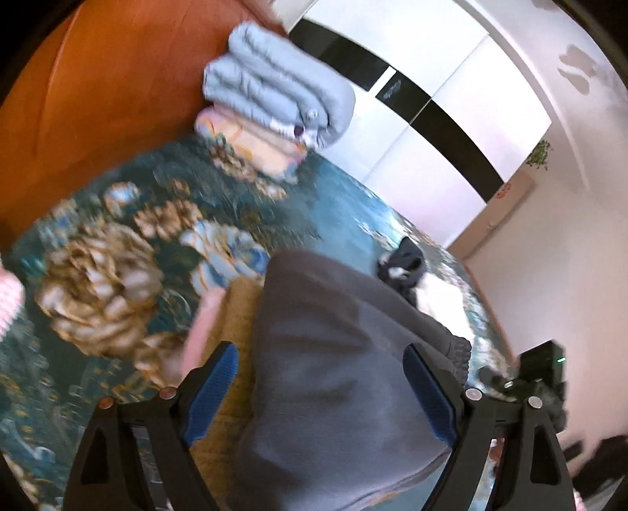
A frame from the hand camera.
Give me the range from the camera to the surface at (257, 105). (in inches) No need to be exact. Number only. 22
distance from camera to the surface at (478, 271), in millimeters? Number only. 2727
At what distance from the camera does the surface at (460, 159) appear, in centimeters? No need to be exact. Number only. 151
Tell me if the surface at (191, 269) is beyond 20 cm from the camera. yes
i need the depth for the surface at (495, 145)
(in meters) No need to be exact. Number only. 1.36
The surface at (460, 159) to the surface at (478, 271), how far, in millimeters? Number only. 1823
